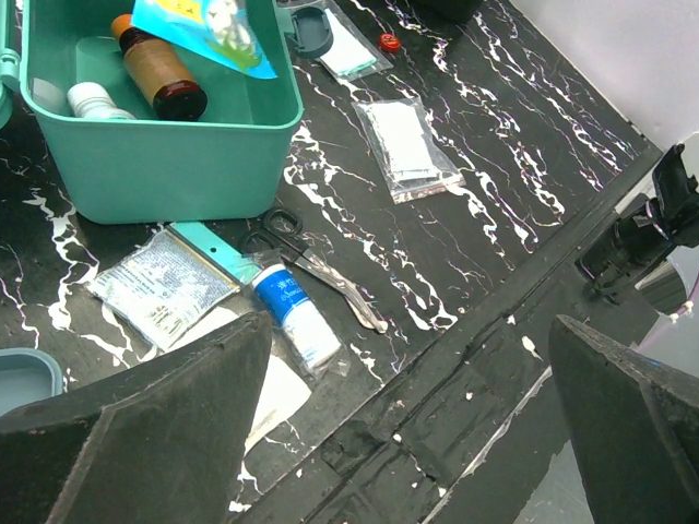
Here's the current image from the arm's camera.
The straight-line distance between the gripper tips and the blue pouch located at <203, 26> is 25 cm.
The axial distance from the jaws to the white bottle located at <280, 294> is 13 cm.
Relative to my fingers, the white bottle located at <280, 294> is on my left.
